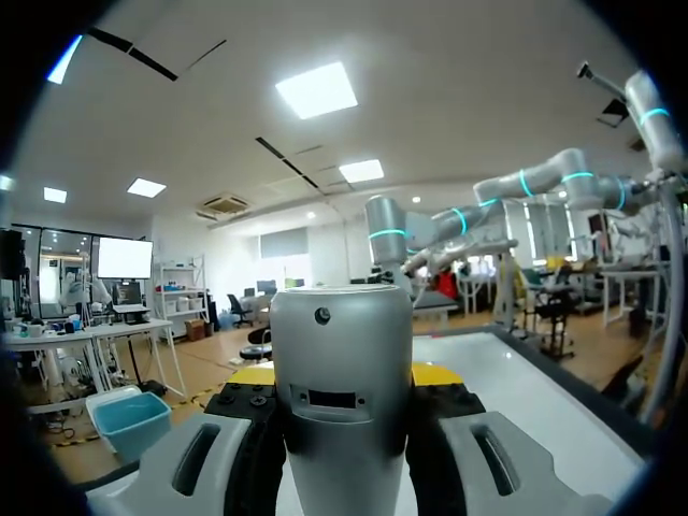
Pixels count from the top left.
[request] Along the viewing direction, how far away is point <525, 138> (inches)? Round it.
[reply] 80 inches
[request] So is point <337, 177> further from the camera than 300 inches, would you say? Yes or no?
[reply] no
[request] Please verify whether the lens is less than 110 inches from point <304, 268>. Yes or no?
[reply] no
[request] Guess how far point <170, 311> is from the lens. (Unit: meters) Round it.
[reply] 3.26 meters
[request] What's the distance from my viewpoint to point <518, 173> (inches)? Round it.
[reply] 23 inches
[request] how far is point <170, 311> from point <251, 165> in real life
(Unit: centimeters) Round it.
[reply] 307 centimeters
